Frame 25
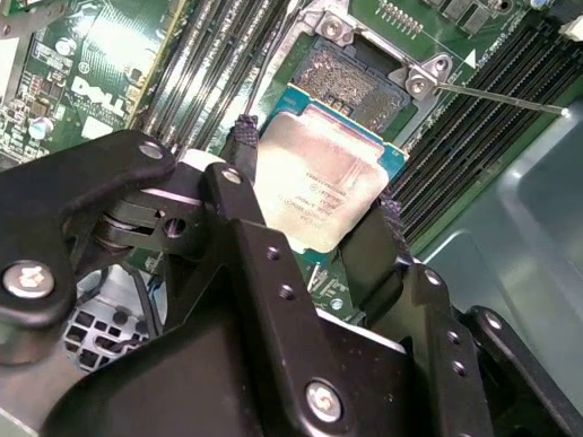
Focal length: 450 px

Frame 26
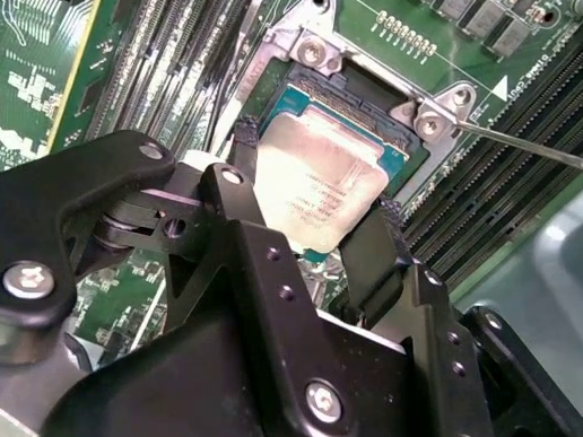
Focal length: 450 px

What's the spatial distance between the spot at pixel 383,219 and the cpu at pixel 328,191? roughly 2.0 cm
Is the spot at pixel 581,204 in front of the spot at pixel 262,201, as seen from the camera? no
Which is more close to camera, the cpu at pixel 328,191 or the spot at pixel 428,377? the spot at pixel 428,377
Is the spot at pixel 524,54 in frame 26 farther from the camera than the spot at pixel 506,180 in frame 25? no
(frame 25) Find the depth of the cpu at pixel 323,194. roughly 14.5 cm
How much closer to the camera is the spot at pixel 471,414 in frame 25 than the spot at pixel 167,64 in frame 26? 6.7 cm
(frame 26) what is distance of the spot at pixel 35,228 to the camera roughly 6.7 cm
